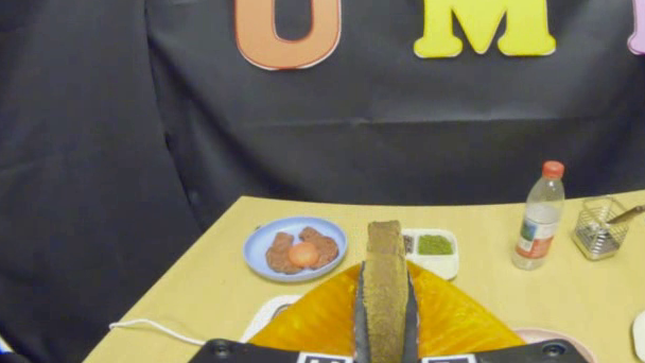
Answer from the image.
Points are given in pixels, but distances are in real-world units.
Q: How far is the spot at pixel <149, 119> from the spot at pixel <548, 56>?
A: 106 centimeters.
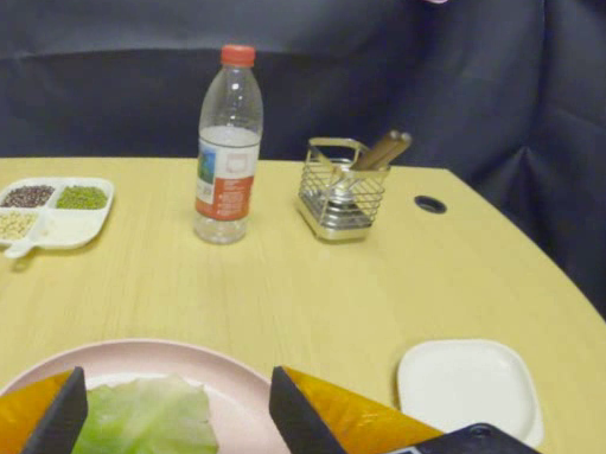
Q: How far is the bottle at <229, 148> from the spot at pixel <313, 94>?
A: 46 centimeters.
